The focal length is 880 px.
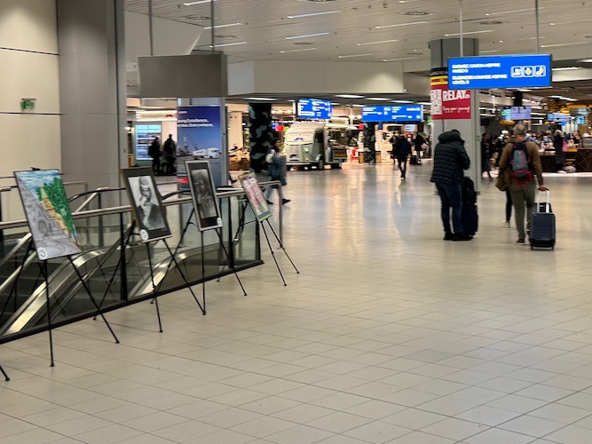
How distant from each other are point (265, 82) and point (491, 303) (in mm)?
19755

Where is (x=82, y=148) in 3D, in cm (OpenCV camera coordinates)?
(-331, -118, 1441)

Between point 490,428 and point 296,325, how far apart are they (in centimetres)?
305

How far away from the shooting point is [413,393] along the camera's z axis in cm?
525

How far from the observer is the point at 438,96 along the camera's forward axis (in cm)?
1944

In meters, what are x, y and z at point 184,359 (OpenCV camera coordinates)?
(-0.76, 0.95, 6.46)

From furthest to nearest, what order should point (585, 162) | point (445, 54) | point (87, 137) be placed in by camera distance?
1. point (585, 162)
2. point (445, 54)
3. point (87, 137)

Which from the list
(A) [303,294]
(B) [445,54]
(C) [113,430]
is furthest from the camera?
(B) [445,54]

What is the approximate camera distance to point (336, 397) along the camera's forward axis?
5.27m

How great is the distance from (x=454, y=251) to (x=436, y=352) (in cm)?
531

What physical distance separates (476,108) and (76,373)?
1499cm

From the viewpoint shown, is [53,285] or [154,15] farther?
[154,15]

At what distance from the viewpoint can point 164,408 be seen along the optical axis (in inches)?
206

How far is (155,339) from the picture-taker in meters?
7.18

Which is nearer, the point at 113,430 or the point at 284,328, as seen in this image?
the point at 113,430

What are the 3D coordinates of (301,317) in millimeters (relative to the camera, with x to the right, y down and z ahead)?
(64, 816, 7737)

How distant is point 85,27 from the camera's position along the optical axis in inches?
559

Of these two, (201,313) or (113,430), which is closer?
(113,430)

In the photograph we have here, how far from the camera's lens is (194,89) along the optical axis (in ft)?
46.2

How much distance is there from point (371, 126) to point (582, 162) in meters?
14.5

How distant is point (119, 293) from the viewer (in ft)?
28.2

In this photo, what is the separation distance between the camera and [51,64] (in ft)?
46.6

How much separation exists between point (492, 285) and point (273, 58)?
61.1 ft
